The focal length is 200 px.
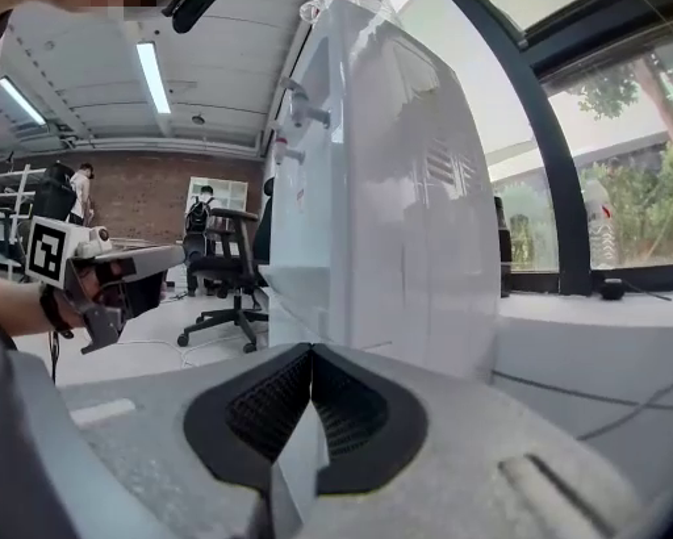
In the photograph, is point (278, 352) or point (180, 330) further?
point (180, 330)

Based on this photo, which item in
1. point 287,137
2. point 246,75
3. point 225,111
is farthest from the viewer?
point 225,111

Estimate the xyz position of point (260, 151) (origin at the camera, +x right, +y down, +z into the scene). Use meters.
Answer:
(-1.413, -2.227, 3.174)

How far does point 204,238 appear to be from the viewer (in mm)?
2090

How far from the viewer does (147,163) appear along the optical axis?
7.816ft

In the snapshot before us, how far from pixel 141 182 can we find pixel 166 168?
21.48 inches

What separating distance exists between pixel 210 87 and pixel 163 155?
178.2 centimetres

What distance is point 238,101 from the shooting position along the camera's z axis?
6.891 ft

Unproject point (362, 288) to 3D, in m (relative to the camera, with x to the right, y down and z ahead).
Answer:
(0.018, 0.014, 0.143)

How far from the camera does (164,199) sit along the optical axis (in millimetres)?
2633

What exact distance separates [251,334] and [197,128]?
3.797 meters

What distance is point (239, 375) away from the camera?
72 millimetres

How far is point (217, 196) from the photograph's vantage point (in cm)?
290.5

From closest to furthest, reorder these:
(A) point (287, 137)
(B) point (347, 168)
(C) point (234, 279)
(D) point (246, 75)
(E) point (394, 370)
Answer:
(E) point (394, 370), (B) point (347, 168), (A) point (287, 137), (C) point (234, 279), (D) point (246, 75)

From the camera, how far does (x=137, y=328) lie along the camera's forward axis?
935 millimetres

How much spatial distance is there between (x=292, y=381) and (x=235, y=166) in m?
4.104

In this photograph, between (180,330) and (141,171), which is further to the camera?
(141,171)

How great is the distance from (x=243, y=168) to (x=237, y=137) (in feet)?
2.118

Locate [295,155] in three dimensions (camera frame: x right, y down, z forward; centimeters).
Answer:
(-6.8, -19.2, 29.5)

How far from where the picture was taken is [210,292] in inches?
94.84

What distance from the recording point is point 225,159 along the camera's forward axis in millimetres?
3048

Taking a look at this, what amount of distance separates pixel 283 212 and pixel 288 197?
1.22 inches

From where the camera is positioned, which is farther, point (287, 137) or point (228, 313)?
point (228, 313)
